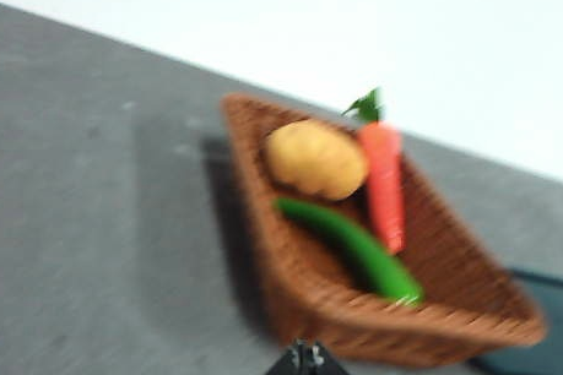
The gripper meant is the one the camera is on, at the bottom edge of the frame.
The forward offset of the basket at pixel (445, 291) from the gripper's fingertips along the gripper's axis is 27 centimeters.
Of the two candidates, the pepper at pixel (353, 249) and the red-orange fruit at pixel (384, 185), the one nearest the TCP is the pepper.
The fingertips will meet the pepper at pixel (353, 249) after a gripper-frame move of 3 centimeters right, 7 centimeters down and 27 centimeters forward.
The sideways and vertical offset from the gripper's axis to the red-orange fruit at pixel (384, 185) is 7 centimeters right and 5 centimeters down.
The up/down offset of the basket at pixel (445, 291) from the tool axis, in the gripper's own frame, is 11 centimeters down.
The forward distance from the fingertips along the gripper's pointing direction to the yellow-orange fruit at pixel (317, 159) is 35 centimeters.
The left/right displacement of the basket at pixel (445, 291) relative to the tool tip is 11 centimeters right.
